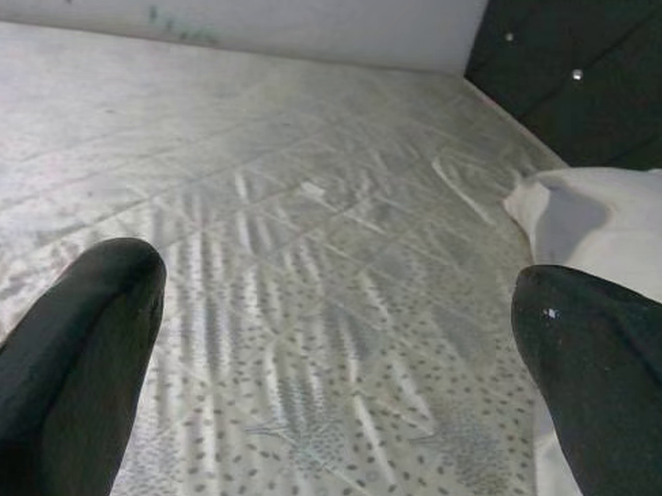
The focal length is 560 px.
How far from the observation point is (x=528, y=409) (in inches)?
23.01

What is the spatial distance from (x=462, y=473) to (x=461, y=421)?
0.058m

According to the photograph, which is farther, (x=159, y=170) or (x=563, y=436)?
(x=159, y=170)

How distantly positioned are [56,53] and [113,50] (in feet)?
0.388

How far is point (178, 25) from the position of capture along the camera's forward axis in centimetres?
128.7

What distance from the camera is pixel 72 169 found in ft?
2.508

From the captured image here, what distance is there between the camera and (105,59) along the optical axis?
3.650 ft

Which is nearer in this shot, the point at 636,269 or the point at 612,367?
the point at 612,367

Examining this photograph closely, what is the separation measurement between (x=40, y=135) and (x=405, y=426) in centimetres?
68.2

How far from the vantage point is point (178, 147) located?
0.875 meters

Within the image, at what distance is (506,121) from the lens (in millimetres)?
1297

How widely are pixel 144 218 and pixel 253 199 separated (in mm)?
161

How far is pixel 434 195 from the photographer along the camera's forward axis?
93.4 centimetres

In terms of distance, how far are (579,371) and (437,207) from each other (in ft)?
2.731

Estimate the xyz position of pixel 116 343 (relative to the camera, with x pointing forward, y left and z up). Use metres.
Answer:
(0.077, 0.030, -0.013)

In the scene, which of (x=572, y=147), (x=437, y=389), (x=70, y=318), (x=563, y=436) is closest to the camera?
(x=70, y=318)

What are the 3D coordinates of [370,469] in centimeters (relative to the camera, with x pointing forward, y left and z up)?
(48.4, -3.4, -19.3)

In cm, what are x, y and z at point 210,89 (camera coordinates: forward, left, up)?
(110.2, 24.3, 32.0)

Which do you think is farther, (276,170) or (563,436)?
(276,170)

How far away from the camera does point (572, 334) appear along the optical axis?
0.086 meters

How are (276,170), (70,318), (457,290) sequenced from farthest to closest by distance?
(276,170) > (457,290) > (70,318)

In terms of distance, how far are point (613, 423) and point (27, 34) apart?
134.0 centimetres

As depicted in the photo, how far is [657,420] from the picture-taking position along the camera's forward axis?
68mm
